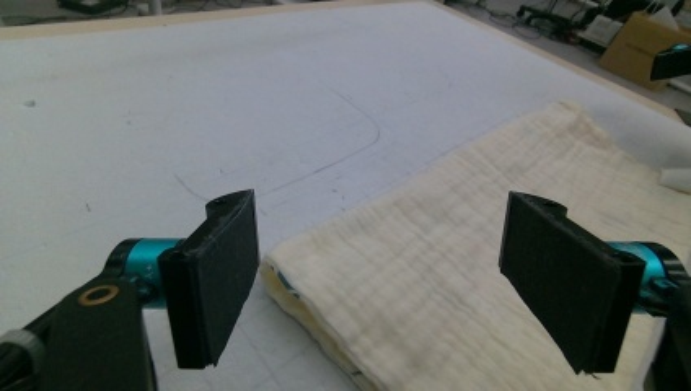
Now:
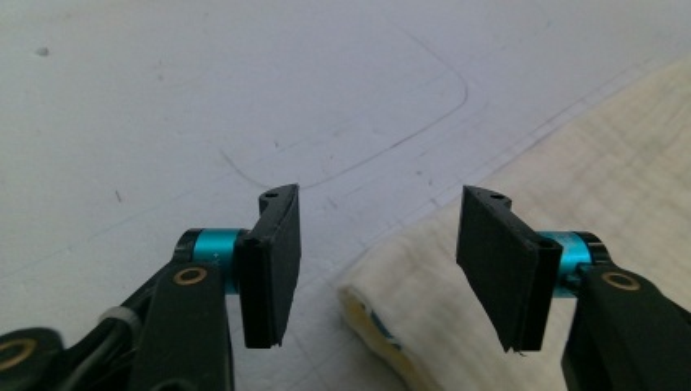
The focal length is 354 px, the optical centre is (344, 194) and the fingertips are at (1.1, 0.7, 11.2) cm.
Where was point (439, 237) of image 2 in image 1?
[337, 227]
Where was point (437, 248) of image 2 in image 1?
[336, 234]
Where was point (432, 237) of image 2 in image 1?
[332, 227]
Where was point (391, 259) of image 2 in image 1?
[300, 243]
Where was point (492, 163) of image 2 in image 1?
[394, 183]
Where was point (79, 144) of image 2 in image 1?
[57, 170]
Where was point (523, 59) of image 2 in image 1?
[426, 110]
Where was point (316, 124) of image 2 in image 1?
[255, 156]
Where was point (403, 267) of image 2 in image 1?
[308, 248]
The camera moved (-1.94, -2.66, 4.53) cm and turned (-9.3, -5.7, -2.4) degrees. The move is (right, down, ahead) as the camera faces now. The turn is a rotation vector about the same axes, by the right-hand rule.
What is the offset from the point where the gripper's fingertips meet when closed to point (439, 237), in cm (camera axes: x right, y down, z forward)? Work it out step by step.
In image 1: (337, 227)
Lens distortion: small
Without the rotation = (337, 227) rotated by (9.3, 5.7, 2.4) degrees = (372, 170)
Shift in x = 372 - 439 = -67 px
Pixels from centre = 372 - 344 = 28 px
Depth = (focal length × move right - pixels from centre × move ahead) / shift = (354 × (-1.94) - 28 × 4.53) / (-67) = (-686.76 - 126.84) / (-67) = -813.6 / (-67) = 12.1 cm
Right of the camera = (x - centre x) × depth / focal length = (439 - 344) × 12.1 / 354 = 3.2 cm
Down from the camera = (y - centre y) × depth / focal length = (237 - 194) × 12.1 / 354 = 1.5 cm
From the fingertips = (right, down, depth) - fingertips = (3.2, 1.5, 12.1) - (1.1, 0.7, 11.2) = (2.1, 0.8, 0.9) cm
Between the fingers? maybe
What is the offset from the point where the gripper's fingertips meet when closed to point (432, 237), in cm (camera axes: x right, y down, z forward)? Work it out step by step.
In image 1: (332, 227)
Lens distortion: small
Without the rotation = (332, 227) rotated by (9.3, 5.7, 2.4) degrees = (367, 170)
Shift in y = 170 - 237 = -67 px
Pixels from centre = 170 - 194 = -24 px
Depth = (focal length × move down - pixels from centre × move ahead) / shift = (354 × (-2.66) - (-24) × 4.53) / (-67) = (-941.64 - (-108.72)) / (-67) = -832.92 / (-67) = 12.4 cm
Right of the camera = (x - centre x) × depth / focal length = (432 - 344) × 12.4 / 354 = 3.1 cm
Down from the camera = (y - centre y) × depth / focal length = (237 - 194) × 12.4 / 354 = 1.5 cm
From the fingertips = (right, down, depth) - fingertips = (3.1, 1.5, 12.4) - (1.1, 0.7, 11.2) = (2.0, 0.8, 1.2) cm
Between the fingers? maybe
